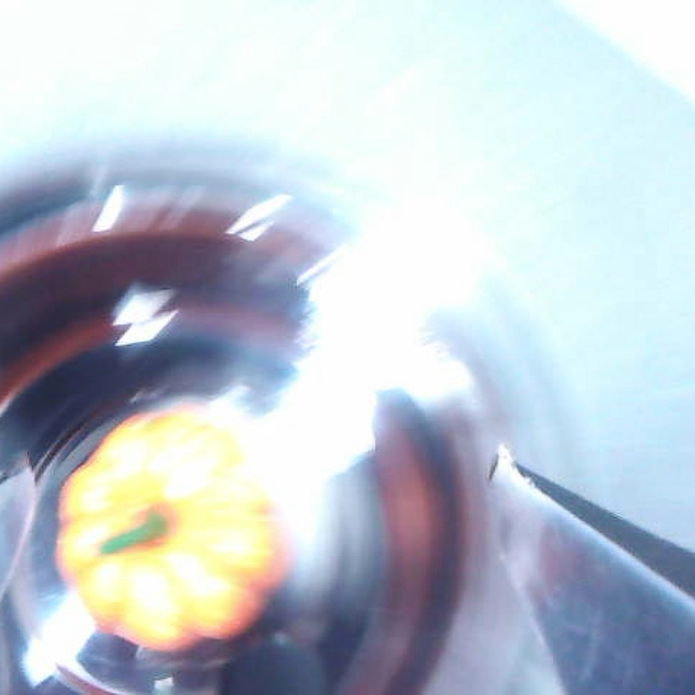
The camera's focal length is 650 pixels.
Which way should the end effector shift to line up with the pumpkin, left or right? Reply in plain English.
Looks like left.
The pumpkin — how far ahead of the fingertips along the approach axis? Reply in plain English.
Roughly 71 millimetres ahead of the tips.
